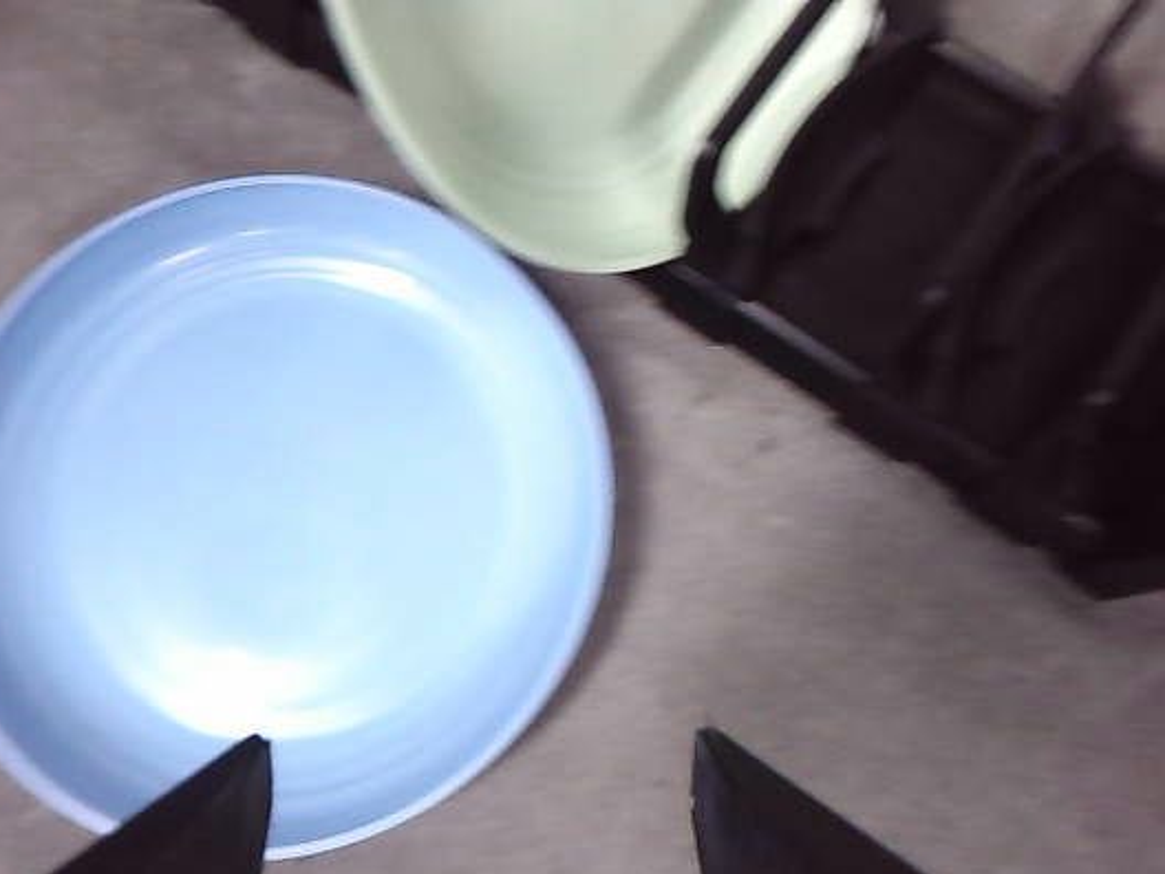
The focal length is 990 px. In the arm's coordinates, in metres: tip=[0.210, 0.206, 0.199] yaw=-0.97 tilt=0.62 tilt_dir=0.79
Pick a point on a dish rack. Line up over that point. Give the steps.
Dish rack: at (989, 332)
Going straight down, the gripper lands at: (550, 769)
Offset right in the image ≈ 0.128 m
Offset up in the image ≈ 0.126 m
Image right, in the arm's axes = (cos(yaw), sin(yaw)) = (cos(-0.97), sin(-0.97)) = (0.565, -0.825)
Image up, in the arm's axes = (-sin(yaw), cos(yaw)) = (0.825, 0.565)
Move = offset right * image right + offset up * image up = 0.128 * (0.565, -0.825) + 0.126 * (0.825, 0.565) = (0.176, -0.034) m
New position = tip + move = (0.210, 0.206) + (0.176, -0.034) = (0.386, 0.172) m
Length of the move = sqrt(0.176^2 + (-0.034)^2) = 0.179 m
Lined up before the move (within 0.02 m)? 0.179 >= 0.02, so no
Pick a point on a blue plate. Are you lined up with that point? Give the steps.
Blue plate: at (263, 508)
Going straight down, the gripper lands at: (550, 769)
Offset right in the image ≈ -0.089 m
Offset up in the image ≈ 0.078 m
Image right, in the arm's axes = (cos(yaw), sin(yaw)) = (cos(-0.97), sin(-0.97)) = (0.565, -0.825)
Image up, in the arm's axes = (-sin(yaw), cos(yaw)) = (0.825, 0.565)
Move = offset right * image right + offset up * image up = -0.089 * (0.565, -0.825) + 0.078 * (0.825, 0.565) = (0.014, 0.117) m
New position = tip + move = (0.210, 0.206) + (0.014, 0.117) = (0.224, 0.323) m
Length of the move = sqrt(0.014^2 + 0.117^2) = 0.118 m
Lined up (within 0.02 m)? 0.118 >= 0.02, so no
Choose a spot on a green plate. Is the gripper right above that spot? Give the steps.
Green plate: at (570, 113)
Going straight down, the gripper lands at: (550, 769)
Offset right in the image ≈ 0.009 m
Offset up in the image ≈ 0.181 m
Image right, in the arm's axes = (cos(yaw), sin(yaw)) = (cos(-0.97), sin(-0.97)) = (0.565, -0.825)
Image up, in the arm's axes = (-sin(yaw), cos(yaw)) = (0.825, 0.565)
Move = offset right * image right + offset up * image up = 0.009 * (0.565, -0.825) + 0.181 * (0.825, 0.565) = (0.154, 0.095) m
New position = tip + move = (0.210, 0.206) + (0.154, 0.095) = (0.364, 0.301) m
Length of the move = sqrt(0.154^2 + 0.095^2) = 0.181 m
Lined up (within 0.02 m)? 0.181 >= 0.02, so no
